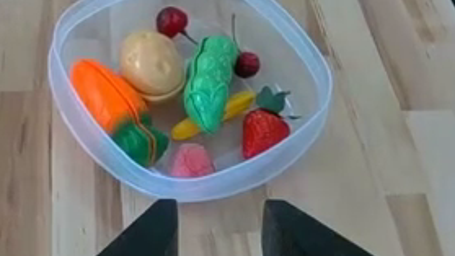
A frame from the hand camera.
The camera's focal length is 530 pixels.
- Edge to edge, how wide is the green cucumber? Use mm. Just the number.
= 29
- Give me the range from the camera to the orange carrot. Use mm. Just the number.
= 337
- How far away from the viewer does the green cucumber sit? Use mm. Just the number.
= 348
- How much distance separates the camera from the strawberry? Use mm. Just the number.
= 351
